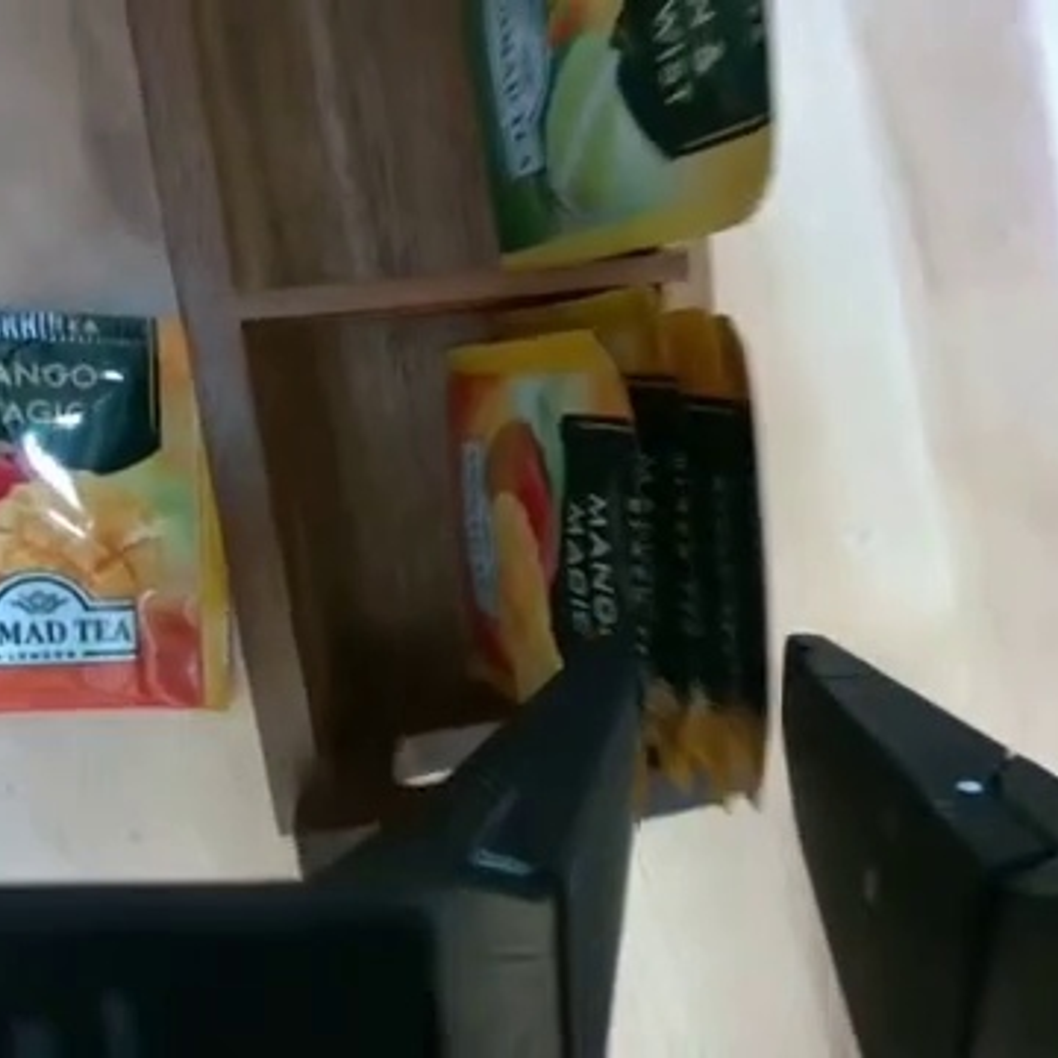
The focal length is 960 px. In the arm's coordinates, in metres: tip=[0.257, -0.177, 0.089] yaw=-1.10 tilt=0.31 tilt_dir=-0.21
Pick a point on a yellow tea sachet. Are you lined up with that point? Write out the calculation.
Yellow tea sachet: pixel (30, 542)
Spot straight below the gripper: (692, 657)
Gap right in the picture: about -0.106 m
Gap up in the picture: about 0.008 m
Picture right, in the arm's axes = (cos(yaw), sin(yaw)) = (cos(-1.10), sin(-1.10)) = (0.454, -0.891)
Picture up, in the arm's axes = (-sin(yaw), cos(yaw)) = (0.891, 0.454)
Move = gap right * picture right + gap up * picture up = -0.106 * (0.454, -0.891) + 0.008 * (0.891, 0.454) = (-0.041, 0.098) m
New position = tip + move = (0.257, -0.177) + (-0.041, 0.098) = (0.216, -0.079) m
Length of the move = sqrt((-0.041)^2 + 0.098^2) = 0.106 m
Lined up (within 0.02 m)? 0.106 >= 0.02, so no
